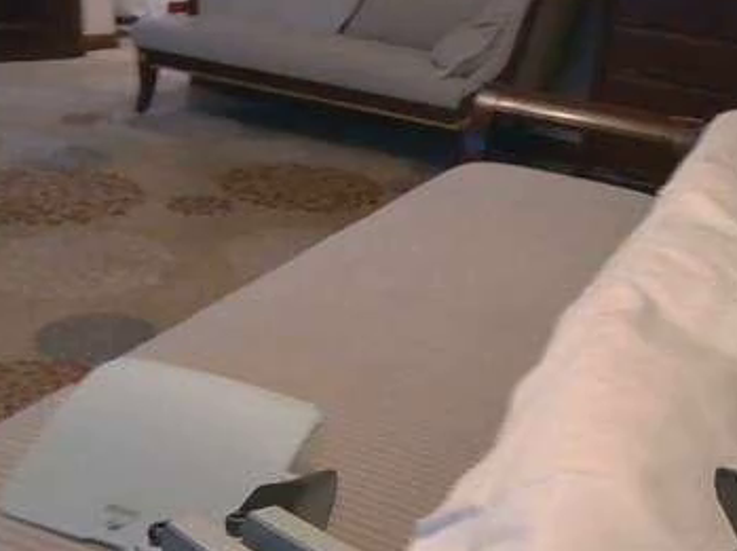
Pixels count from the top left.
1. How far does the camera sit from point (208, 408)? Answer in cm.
Its depth is about 64.0 cm.
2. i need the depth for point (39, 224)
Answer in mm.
Looks like 2316 mm.
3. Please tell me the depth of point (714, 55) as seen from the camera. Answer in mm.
Its depth is about 2755 mm.
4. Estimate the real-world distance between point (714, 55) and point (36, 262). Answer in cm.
~219.9 cm
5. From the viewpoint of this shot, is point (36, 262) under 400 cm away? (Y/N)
Y
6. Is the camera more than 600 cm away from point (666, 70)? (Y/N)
N
